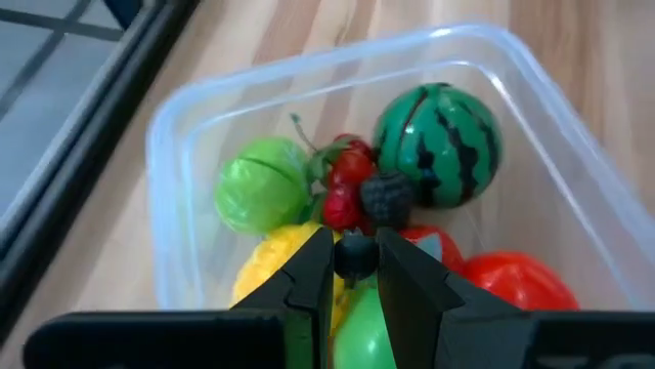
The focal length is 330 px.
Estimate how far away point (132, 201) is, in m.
0.197
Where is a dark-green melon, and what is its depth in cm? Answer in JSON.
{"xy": [437, 142], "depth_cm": 14.1}
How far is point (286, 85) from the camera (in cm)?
22.7
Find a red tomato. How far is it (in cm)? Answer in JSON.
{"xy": [508, 273], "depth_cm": 13.0}
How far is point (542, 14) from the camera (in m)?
0.248
